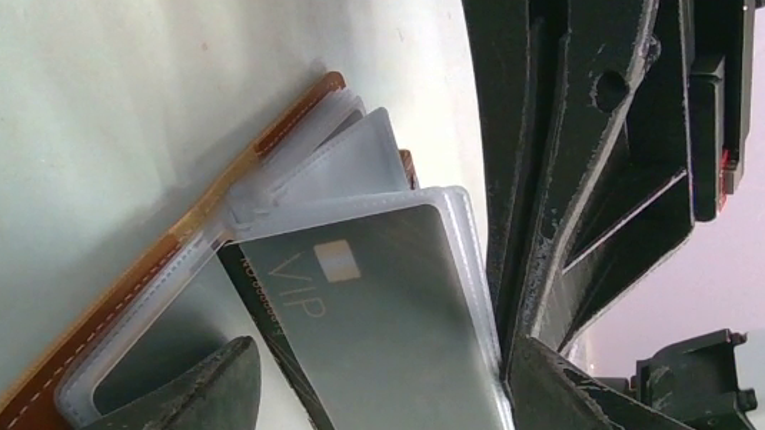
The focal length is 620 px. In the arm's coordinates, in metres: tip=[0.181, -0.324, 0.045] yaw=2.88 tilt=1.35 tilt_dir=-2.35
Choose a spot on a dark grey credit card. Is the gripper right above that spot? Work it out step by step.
Dark grey credit card: pixel (359, 289)
Spot straight below the gripper: (324, 352)
Error right in the image ≈ -0.006 m, ignoring height (the point only appears right of the landing spot because of the viewpoint)
Error up in the image ≈ 0.015 m
Image right, in the arm's axes = (cos(yaw), sin(yaw)) = (cos(2.88), sin(2.88)) = (-0.966, 0.259)
Image up, in the arm's axes = (-sin(yaw), cos(yaw)) = (-0.259, -0.966)
Move = error right × image right + error up × image up = -0.006 × (-0.966, 0.259) + 0.015 × (-0.259, -0.966) = (0.002, -0.016) m
Target = tip + move = (0.181, -0.324) + (0.002, -0.016) = (0.183, -0.340) m
Distance to move = √(0.002² + (-0.016)²) = 0.016 m
Lined up (within 0.02 m)? 0.016 < 0.02, so yes
